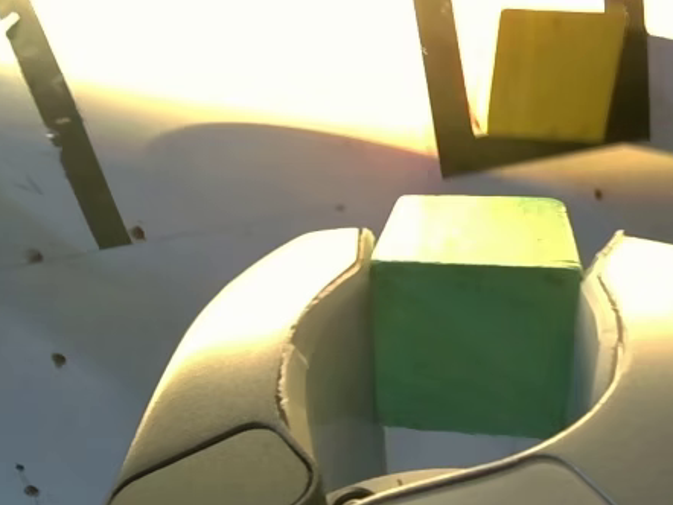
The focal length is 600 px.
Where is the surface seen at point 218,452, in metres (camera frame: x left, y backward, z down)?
(0.014, -0.070, 0.024)

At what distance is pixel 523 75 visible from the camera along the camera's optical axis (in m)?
0.26

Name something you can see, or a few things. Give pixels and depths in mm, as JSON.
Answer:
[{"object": "yellow cube", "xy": [553, 73], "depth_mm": 261}]

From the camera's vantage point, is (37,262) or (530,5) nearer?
(530,5)

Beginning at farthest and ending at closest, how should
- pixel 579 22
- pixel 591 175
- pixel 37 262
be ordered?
pixel 37 262 → pixel 591 175 → pixel 579 22

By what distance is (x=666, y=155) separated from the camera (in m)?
0.27

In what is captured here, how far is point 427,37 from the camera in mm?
267

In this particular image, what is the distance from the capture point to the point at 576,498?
55mm

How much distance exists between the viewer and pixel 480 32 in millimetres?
263

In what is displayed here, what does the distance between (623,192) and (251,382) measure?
0.823 feet

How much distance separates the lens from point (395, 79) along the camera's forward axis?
0.28 m

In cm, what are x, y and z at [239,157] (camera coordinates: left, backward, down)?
(4.7, -30.1, -4.6)

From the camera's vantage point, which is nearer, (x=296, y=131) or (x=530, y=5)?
(x=530, y=5)

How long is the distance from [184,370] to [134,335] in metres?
0.29

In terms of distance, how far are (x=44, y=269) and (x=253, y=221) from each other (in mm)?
127

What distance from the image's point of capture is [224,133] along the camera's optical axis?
0.976 feet

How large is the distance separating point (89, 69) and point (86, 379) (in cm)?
18.3

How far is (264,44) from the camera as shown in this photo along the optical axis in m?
0.28
